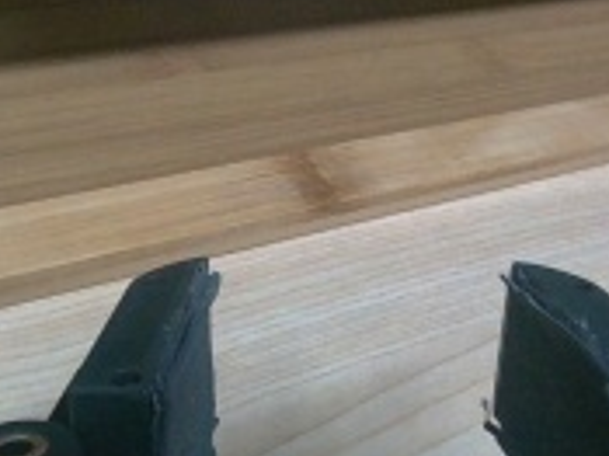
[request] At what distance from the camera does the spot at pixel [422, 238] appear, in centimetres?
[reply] 20.2 cm
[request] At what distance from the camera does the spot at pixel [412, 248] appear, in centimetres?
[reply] 19.9 cm
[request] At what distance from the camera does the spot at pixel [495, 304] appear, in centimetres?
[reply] 19.0 cm
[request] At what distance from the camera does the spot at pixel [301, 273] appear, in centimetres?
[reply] 18.6 cm
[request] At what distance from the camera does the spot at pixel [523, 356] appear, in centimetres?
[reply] 9.4 cm
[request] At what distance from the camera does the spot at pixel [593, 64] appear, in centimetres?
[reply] 27.3 cm
